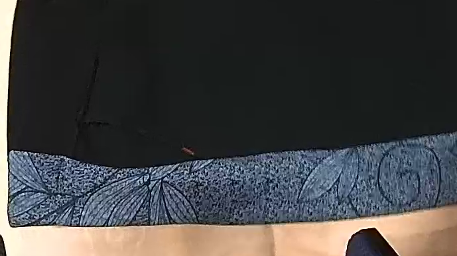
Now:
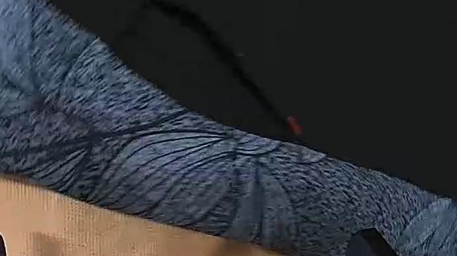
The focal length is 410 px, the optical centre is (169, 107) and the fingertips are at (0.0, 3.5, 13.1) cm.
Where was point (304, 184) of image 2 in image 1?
[193, 184]
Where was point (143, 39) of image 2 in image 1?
[92, 143]
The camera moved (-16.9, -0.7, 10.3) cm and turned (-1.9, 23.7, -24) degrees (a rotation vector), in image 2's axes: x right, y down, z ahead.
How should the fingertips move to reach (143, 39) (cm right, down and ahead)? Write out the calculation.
In image 1: (92, 143)
Lens distortion: small
Without the rotation = (92, 143) rotated by (1.9, -23.7, 24) degrees = (-113, 54)
Parallax in x = -113 − 143 = -256 px
Pixels from centre = -113 − 169 = -282 px
Depth = (focal length × move right − pixels from centre × move ahead) ÷ parallax = (410 × (-16.9) − (-282) × 10.3) ÷ (-256) = (-6929 − (-2904.6)) ÷ (-256) = -4024.4 ÷ (-256) = 15.7 cm
Right of the camera = (x − centre x) × depth ÷ focal length = (143 − 169) × 15.7 ÷ 410 = -1.0 cm
Down from the camera = (y − centre y) × depth ÷ focal length = (39 − 107) × 15.7 ÷ 410 = -2.6 cm
From the fingertips = (right, down, depth) − fingertips = (-1.0, -2.6, 15.7) − (0.0, 3.5, 13.1) = (-1.0, -6.1, 2.6) cm
Between the fingers? no
